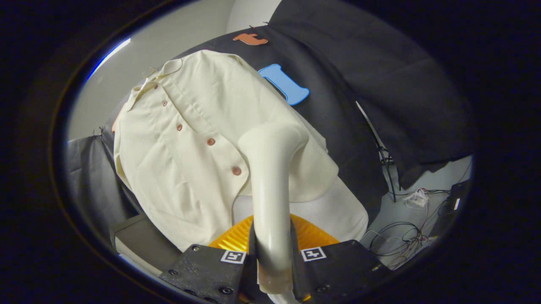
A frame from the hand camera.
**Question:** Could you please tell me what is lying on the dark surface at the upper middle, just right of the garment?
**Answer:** It is a flat, light blue object with a narrower middle and wider ends.

**Question:** Need depth of pixel (208, 151) from the camera. (in centimeters) Reply in plain English.
**Answer:** About 21.4 centimetres from the camera.

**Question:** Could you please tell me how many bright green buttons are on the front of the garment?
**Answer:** The garment's buttons are actually reddish-brown, not bright green.

**Question:** Could you check if the cream button-front shirt at (186, 139) is closer to the camera than 9 centimetres? True or false?
**Answer:** false

**Question:** What is the distance between the cream button-front shirt at (186, 139) and pixel (203, 208), measured point to point? (in centimeters) Reply in plain English.
**Answer:** Close to 14.2 centimetres.

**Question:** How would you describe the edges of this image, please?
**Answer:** Dark, with a rounded fisheye vignette.

